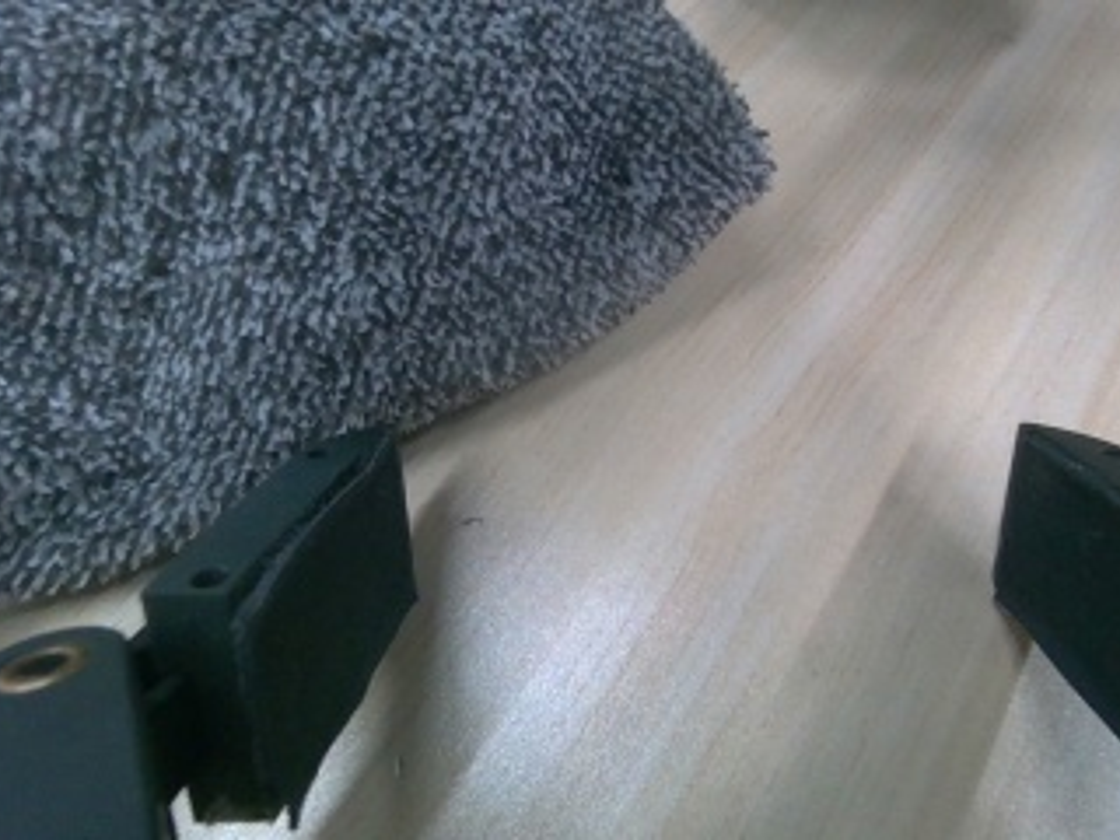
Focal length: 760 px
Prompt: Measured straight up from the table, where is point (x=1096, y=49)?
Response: around 0.0 inches

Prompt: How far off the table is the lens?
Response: around 4.1 inches

